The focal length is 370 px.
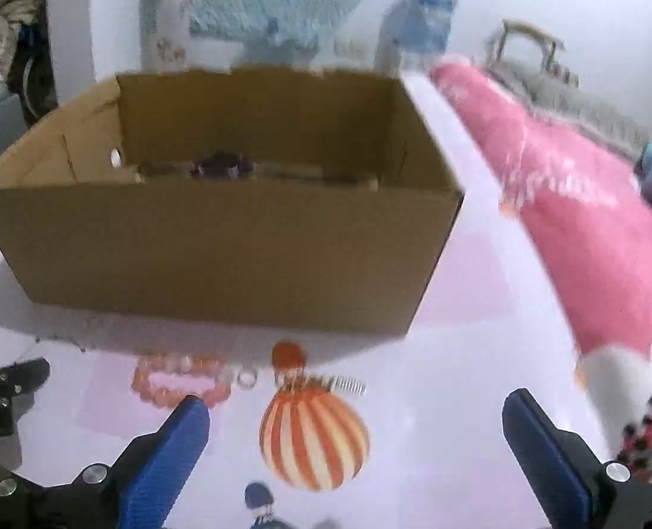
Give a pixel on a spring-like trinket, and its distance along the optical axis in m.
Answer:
(337, 382), 0.213 m

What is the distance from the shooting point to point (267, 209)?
17.5 centimetres

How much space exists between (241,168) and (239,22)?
1884mm

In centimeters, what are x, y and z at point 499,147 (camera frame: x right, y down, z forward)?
(23.1, -16.4, 44.0)

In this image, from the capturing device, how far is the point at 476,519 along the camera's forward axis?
5.85 inches

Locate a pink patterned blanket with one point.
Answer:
(626, 272)

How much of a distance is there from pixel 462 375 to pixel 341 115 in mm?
272

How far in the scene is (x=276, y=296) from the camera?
222 mm

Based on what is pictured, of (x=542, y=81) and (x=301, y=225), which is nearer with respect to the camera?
(x=301, y=225)

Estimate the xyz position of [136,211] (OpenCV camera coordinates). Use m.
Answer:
(-0.102, -0.030, 0.178)

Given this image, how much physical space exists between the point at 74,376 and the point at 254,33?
80.13 inches

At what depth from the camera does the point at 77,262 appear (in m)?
0.208

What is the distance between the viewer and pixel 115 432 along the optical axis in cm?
17.4

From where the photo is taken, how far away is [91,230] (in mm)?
188

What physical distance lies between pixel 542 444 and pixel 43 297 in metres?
0.322

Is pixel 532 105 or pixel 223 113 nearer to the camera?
pixel 223 113

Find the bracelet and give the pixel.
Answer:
(179,379)

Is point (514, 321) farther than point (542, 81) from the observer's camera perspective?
No

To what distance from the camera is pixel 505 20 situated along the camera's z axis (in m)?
1.603

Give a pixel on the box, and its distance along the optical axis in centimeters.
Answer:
(220,254), 19.9 centimeters

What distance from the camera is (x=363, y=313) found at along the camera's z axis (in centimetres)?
22.9
